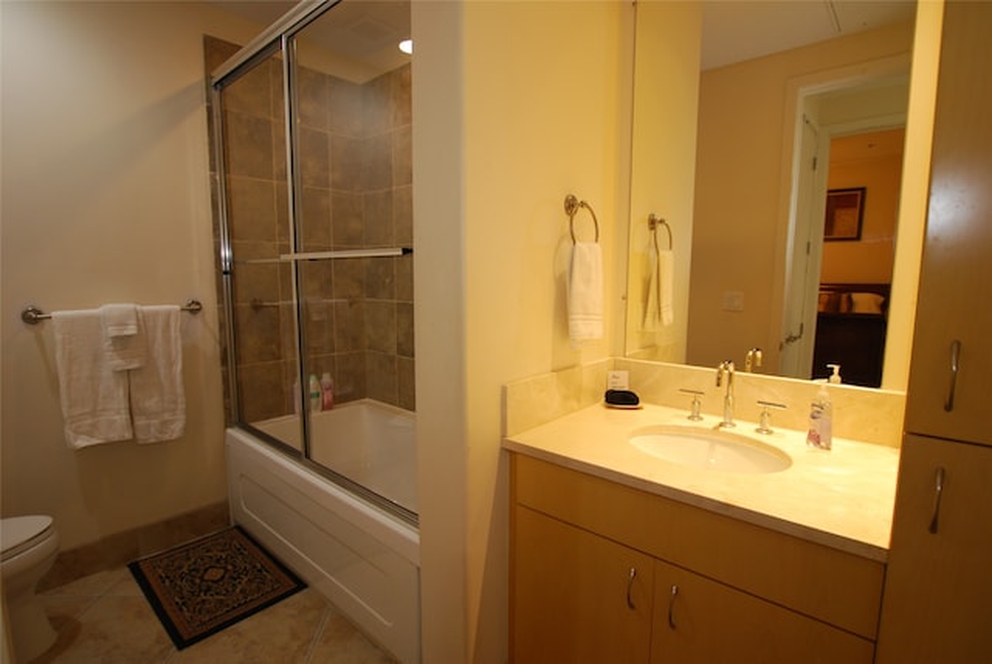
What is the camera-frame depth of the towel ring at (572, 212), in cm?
147.3
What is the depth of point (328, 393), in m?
2.625
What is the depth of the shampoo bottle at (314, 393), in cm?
255.2
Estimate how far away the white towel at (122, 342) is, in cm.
193.9
